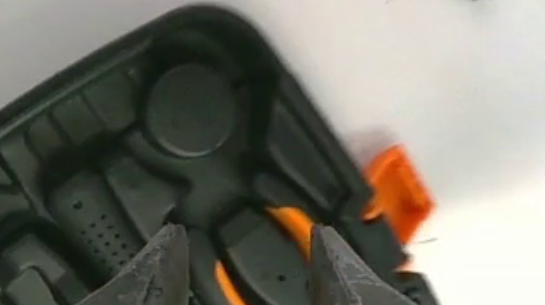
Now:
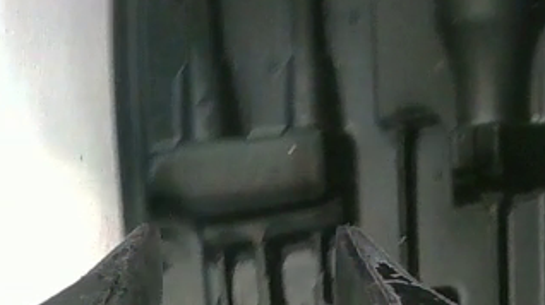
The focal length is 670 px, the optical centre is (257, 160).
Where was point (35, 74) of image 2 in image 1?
out of view
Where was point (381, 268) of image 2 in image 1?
on the gripper
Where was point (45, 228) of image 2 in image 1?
out of view
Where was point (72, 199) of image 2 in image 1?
out of view
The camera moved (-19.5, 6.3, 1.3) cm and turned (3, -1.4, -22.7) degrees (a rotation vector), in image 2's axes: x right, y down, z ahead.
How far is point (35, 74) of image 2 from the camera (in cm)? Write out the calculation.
Same point in image 1: out of view, so can't triangulate
Depth: about 18.6 cm
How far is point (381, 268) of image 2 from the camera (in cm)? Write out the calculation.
Same point in image 1: it moves with the camera, so can't triangulate
Depth: about 11.6 cm
